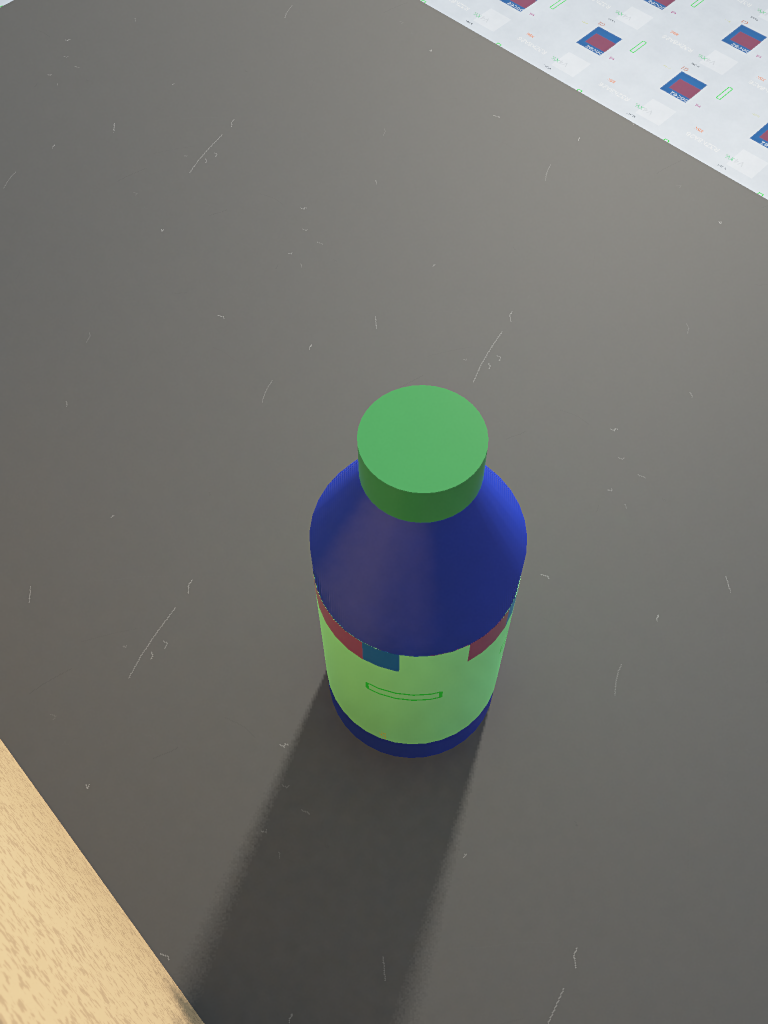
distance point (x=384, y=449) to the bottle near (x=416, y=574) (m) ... 0.034
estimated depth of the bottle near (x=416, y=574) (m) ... 0.249
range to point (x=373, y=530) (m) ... 0.248
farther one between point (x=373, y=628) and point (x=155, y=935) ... point (x=155, y=935)
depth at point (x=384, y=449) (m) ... 0.233
